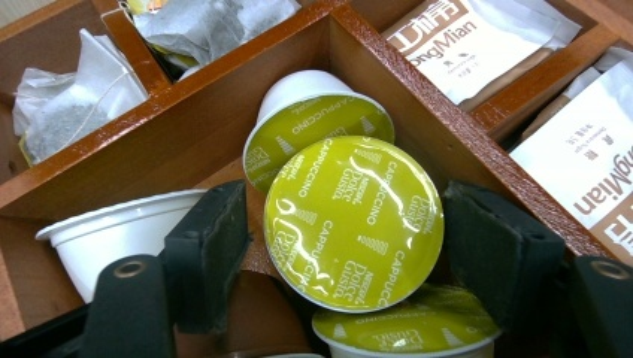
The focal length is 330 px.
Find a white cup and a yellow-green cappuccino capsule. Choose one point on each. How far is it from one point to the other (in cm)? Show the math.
White cup: pixel (124, 230), depth ≈ 8.9 cm
Yellow-green cappuccino capsule: pixel (354, 223), depth ≈ 9.3 cm
Difference across the image ≈ 6.3 cm
Depth difference = 9.3 - 8.9 = 0.4 cm
Distance = sqrt(difference across the image^2 + depth difference^2) = sqrt(6.3^2 + 0.4^2) = 6.3 cm
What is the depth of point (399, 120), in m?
0.107
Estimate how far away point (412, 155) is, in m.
0.111
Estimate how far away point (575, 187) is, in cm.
9.3
